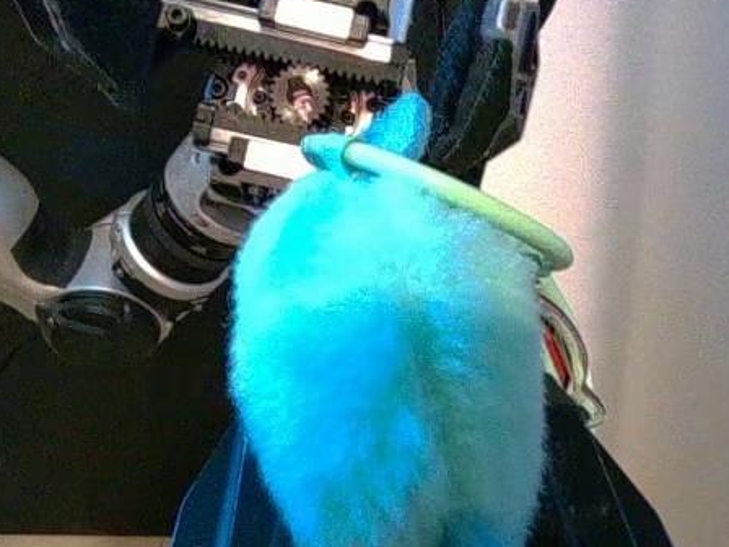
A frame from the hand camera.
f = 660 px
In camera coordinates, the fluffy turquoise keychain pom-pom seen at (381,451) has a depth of 2.5 inches.
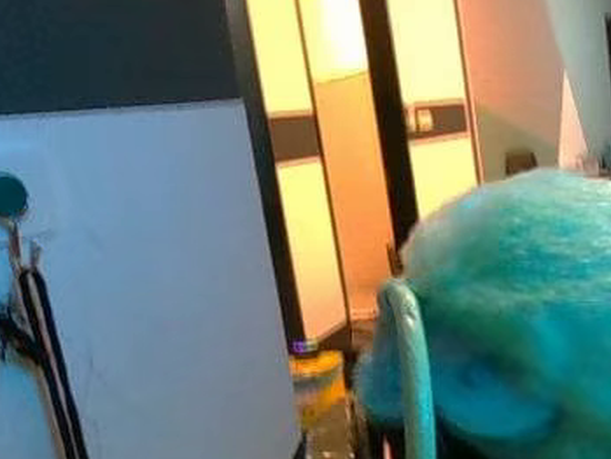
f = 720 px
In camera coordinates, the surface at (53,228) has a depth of 12.3 inches.
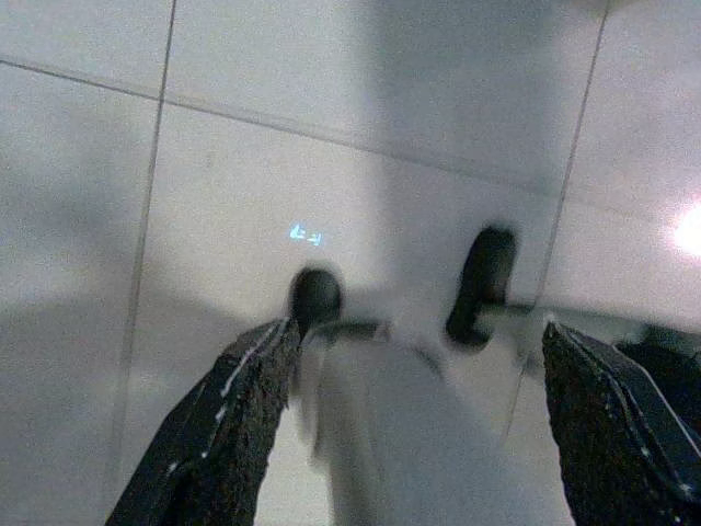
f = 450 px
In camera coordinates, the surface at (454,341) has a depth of 25.3 inches.
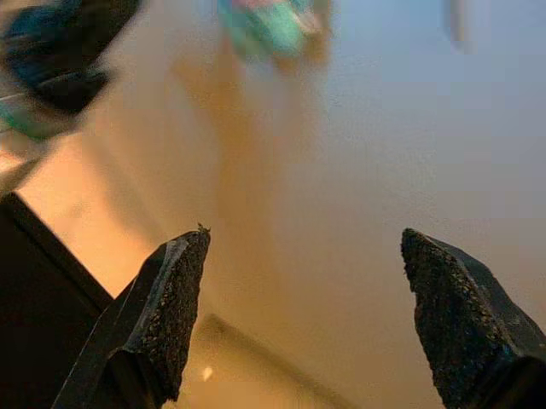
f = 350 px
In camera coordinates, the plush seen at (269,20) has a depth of 9.8 inches.
